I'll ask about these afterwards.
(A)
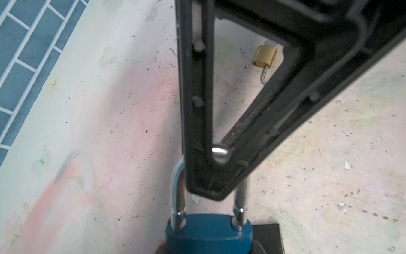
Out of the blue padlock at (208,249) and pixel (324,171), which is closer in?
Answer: the blue padlock at (208,249)
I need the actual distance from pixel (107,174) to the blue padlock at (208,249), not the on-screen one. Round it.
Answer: around 9 inches
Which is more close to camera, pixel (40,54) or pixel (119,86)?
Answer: pixel (119,86)
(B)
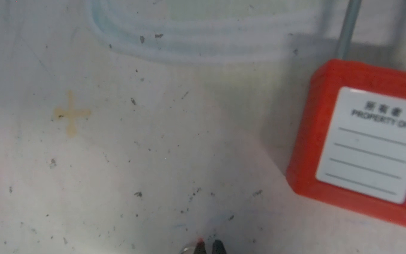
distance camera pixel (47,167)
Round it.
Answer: around 5 inches
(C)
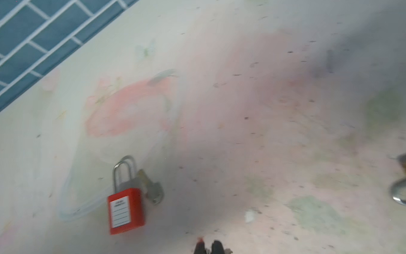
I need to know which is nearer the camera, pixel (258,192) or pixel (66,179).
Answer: pixel (258,192)
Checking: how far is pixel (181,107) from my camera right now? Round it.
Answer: around 11 inches
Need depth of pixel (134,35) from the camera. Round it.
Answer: around 15 inches
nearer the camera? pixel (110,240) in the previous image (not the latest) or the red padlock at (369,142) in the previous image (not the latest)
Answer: the red padlock at (369,142) in the previous image (not the latest)
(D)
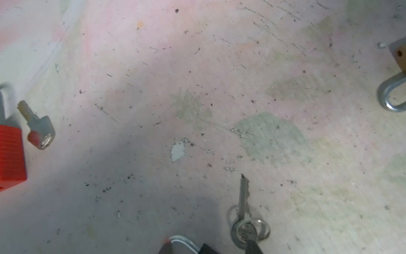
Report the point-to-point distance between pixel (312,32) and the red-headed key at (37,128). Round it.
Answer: around 9 inches
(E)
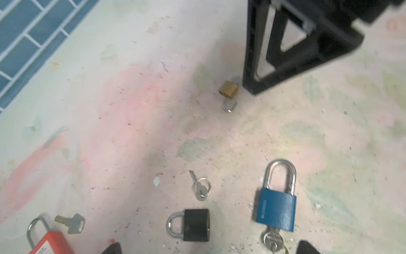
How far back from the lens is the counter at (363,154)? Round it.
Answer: around 9 inches
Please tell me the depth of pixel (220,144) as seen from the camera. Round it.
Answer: around 11 inches
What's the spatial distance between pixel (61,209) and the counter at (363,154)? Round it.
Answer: around 16 inches
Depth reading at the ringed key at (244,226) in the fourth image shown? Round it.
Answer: around 5 inches
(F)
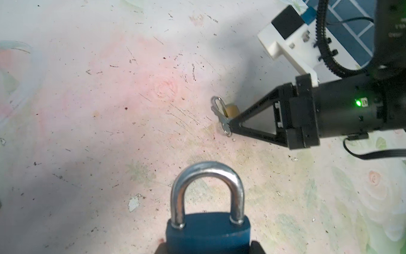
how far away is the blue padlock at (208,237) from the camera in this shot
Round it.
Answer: around 3 inches
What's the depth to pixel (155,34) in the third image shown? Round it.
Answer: around 14 inches
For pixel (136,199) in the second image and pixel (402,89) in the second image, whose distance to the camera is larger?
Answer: pixel (136,199) in the second image
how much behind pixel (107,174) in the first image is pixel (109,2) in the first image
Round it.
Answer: around 6 inches
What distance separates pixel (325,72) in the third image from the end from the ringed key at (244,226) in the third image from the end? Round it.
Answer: around 4 inches
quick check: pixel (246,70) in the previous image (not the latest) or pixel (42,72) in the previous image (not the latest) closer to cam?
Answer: pixel (246,70) in the previous image (not the latest)
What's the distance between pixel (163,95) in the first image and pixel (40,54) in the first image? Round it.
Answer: around 14 inches
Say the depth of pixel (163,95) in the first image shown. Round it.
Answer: around 11 inches
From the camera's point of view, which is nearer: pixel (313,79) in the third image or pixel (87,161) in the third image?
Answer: pixel (313,79) in the third image
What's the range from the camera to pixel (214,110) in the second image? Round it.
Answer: around 4 inches
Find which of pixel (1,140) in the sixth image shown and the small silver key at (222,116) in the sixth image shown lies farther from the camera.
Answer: the small silver key at (222,116) in the sixth image shown
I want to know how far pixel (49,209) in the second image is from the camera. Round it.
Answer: around 5 inches
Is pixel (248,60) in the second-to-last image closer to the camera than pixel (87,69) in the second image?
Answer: no
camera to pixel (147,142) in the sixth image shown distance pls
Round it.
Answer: around 10 inches
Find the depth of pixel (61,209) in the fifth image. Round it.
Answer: around 12 inches
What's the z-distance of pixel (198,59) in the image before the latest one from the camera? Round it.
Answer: around 14 inches
